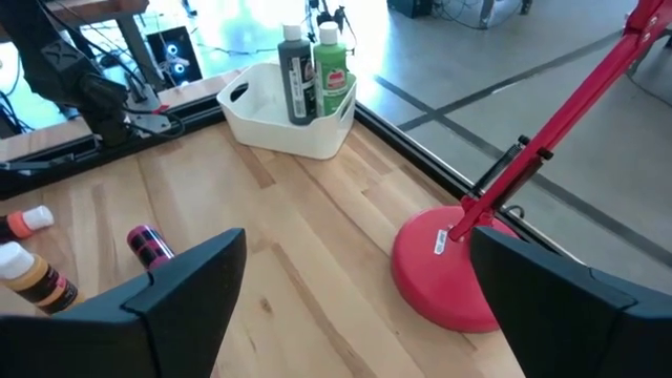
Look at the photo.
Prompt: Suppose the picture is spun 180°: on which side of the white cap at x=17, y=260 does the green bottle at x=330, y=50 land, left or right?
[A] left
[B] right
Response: A

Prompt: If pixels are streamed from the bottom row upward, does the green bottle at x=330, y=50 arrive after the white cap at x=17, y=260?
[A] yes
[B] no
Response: A

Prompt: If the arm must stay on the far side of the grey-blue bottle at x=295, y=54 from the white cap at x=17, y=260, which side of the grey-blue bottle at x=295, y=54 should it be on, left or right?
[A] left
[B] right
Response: B

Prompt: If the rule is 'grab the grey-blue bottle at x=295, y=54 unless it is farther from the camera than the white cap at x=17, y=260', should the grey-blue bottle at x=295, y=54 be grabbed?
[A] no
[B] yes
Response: A

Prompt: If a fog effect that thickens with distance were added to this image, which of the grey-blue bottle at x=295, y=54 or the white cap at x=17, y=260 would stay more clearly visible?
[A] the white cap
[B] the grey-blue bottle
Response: A

